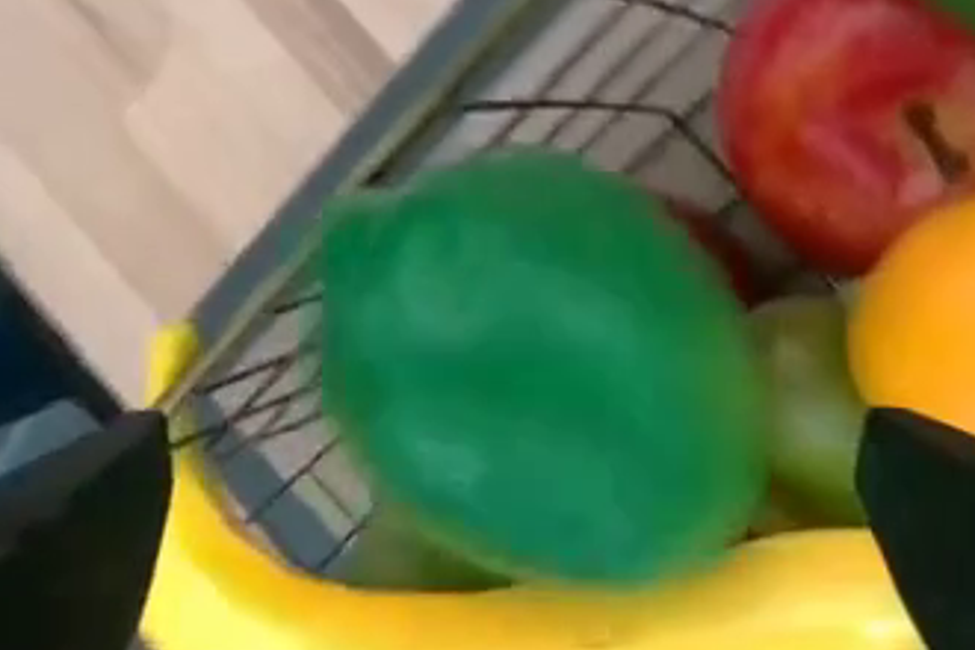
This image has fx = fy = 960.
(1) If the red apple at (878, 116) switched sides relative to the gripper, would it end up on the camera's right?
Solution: No.
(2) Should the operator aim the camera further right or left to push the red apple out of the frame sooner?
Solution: Left.
